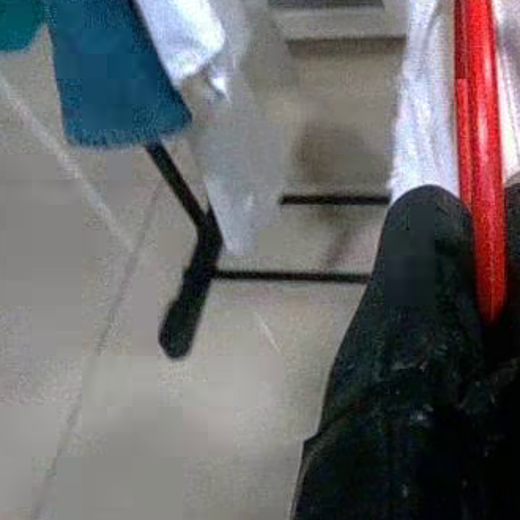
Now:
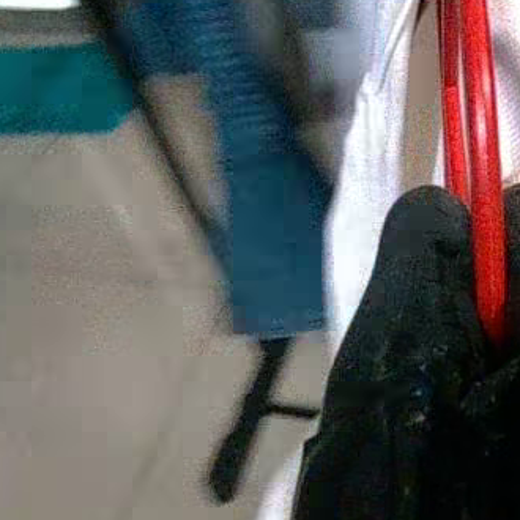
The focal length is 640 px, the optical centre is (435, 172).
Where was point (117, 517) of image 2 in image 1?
[77, 385]
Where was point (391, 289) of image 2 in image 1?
on the gripper
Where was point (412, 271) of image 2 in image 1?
on the gripper
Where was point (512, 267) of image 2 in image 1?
on the gripper
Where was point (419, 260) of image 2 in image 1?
on the gripper
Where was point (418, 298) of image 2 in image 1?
on the gripper
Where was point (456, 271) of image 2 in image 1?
on the gripper
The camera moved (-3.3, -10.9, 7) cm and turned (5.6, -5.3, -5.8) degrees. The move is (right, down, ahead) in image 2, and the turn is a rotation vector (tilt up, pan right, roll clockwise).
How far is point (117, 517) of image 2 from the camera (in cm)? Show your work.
In image 1: (77, 385)
Lens distortion: small
Without the rotation = (77, 385) rotated by (-5.6, 5.3, 5.8) degrees = (118, 410)
Shift in y = 410 - 517 = -107 px
Pixels from centre = 410 - 172 = 238 px
Depth = (focal length × move down - pixels from centre × move ahead) / shift = (640 × (-10.9) - 238 × 7) / (-107) = (-6976 - 1666) / (-107) = -8642 / (-107) = 80.8 cm
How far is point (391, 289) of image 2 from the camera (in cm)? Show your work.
In image 1: it moves with the camera, so can't triangulate
Depth by eye ≈ 6.7 cm
